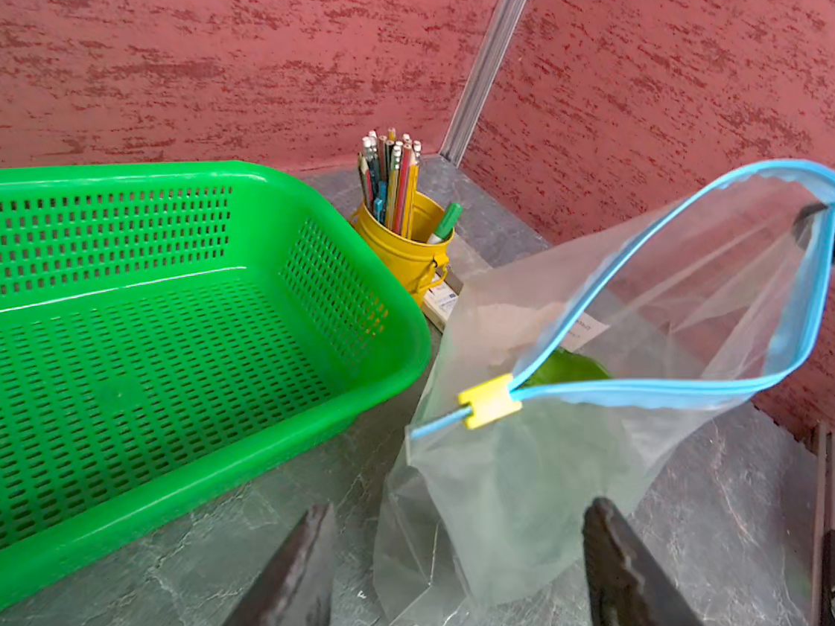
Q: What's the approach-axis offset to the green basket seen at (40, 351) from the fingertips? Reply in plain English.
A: 22cm.
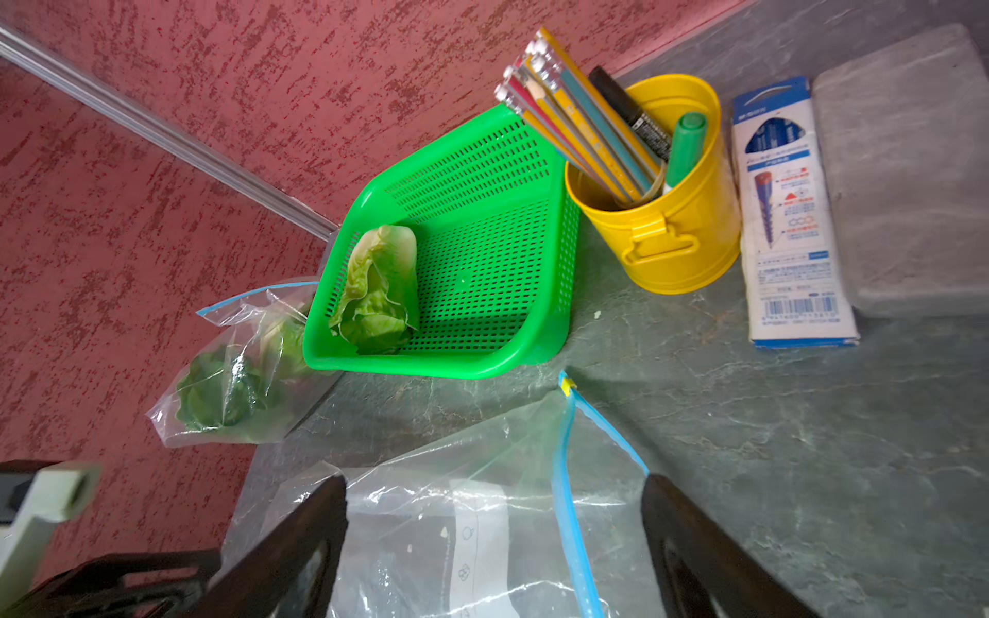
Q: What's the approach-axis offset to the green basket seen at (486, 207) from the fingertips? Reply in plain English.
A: 40cm.
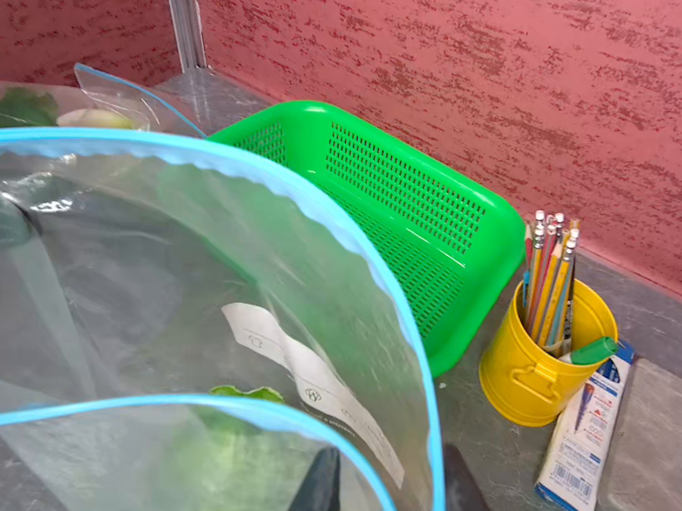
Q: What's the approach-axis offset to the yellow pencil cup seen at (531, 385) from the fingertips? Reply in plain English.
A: 23cm.
